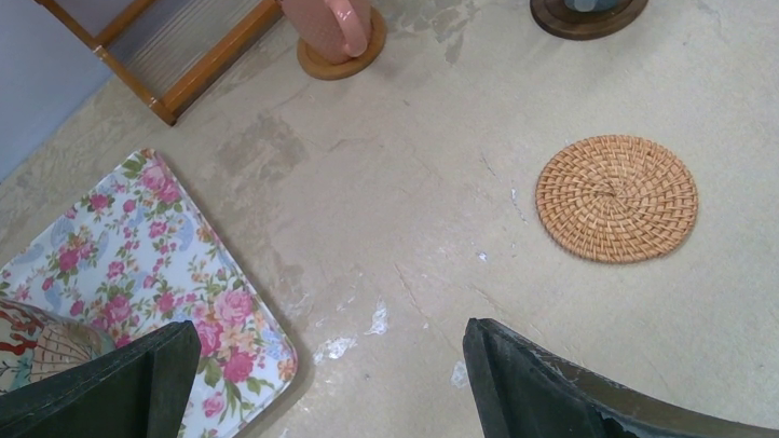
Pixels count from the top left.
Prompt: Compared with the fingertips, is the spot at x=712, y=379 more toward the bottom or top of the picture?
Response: bottom

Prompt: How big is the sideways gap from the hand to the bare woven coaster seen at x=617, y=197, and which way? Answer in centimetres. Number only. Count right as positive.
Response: 18.5

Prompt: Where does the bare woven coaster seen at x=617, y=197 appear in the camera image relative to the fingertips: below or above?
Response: above

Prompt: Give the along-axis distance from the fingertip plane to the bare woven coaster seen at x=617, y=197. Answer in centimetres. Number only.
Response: 15.8

